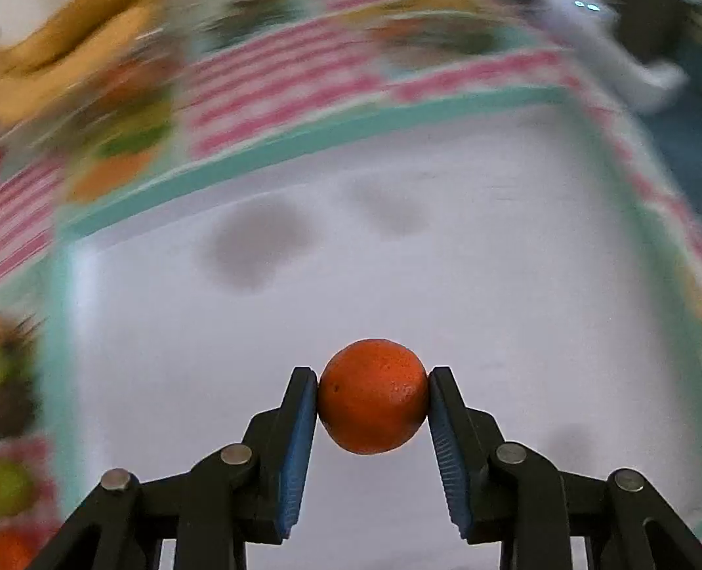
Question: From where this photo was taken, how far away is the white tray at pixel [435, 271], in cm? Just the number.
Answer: 17.9

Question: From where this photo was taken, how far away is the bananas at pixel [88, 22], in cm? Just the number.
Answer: 21.4

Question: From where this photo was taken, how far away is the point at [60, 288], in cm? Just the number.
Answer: 17.9

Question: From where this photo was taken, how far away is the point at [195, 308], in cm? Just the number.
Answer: 19.0

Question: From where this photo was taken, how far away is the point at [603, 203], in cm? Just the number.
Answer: 17.2

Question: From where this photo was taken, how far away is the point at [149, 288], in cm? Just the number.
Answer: 19.7

